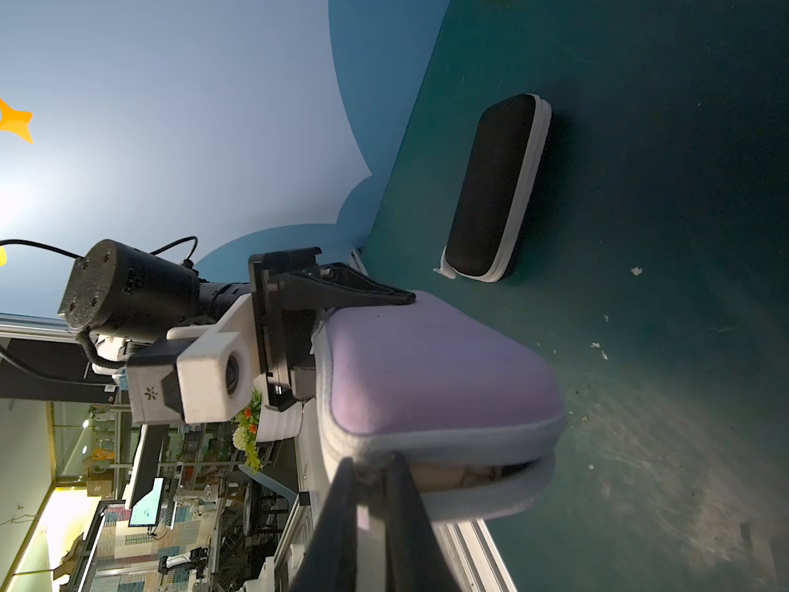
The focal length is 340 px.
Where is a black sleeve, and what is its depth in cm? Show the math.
Pixel: (495, 187)
Edge pixels: (463, 178), (529, 197)
Size in pixels = √((529 − 463)² + (197 − 178)²) = 69 px
Actual size ≈ 7.5 cm
Depth = focal length × actual size / size in pixels = 340 × 7.5 / 69 = 37.0 cm
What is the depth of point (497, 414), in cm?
10.1
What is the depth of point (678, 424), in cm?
21.4
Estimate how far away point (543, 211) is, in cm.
32.7
